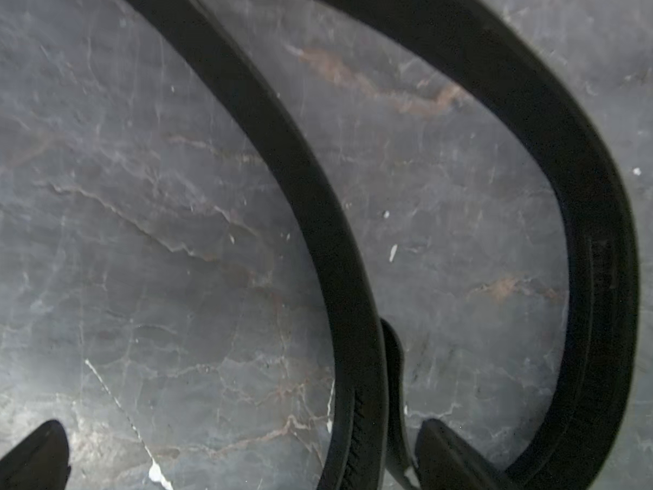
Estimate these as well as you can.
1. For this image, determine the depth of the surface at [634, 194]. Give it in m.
The surface at [634, 194] sits about 0.175 m away.
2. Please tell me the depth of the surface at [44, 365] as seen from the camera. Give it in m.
Around 0.121 m.
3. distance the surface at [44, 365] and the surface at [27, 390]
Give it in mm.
It comes to 11 mm.
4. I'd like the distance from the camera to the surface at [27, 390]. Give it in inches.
The depth is 4.7 in.
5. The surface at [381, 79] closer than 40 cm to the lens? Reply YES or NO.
YES
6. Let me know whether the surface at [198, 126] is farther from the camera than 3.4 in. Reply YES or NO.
YES
